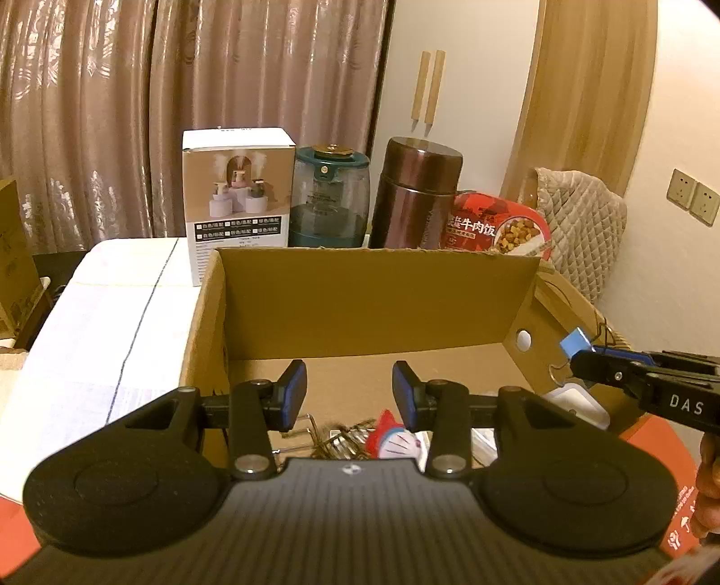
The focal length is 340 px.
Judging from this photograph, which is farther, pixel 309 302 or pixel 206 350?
pixel 309 302

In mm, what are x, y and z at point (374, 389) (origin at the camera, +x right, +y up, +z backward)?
(22, -101, -319)

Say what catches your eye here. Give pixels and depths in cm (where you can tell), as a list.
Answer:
- red food tub (500,227): 50.8 cm
- green jar (330,198): 41.5 cm
- white carton (236,205): 37.0 cm
- brown flask (416,193): 42.9 cm
- spotted glasses (346,439)
- box (378,301): 31.3 cm

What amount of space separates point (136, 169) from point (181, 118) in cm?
27.4

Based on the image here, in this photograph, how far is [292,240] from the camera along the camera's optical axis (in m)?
0.448

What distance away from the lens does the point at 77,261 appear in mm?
1090

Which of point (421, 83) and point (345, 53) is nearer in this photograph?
point (421, 83)

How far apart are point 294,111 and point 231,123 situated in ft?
0.807

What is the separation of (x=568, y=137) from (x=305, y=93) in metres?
0.910

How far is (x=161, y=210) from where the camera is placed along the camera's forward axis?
1.148 m

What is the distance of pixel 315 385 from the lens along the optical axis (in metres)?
0.312

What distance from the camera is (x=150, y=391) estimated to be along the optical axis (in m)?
0.268

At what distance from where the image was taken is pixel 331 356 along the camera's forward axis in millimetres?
344

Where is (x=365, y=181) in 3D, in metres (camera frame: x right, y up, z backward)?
(0.018, 0.140, -0.433)

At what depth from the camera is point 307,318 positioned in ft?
1.008

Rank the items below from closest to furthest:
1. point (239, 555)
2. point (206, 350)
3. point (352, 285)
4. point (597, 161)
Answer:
point (239, 555) < point (206, 350) < point (352, 285) < point (597, 161)

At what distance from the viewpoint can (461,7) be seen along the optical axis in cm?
60.4

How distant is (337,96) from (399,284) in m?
1.155
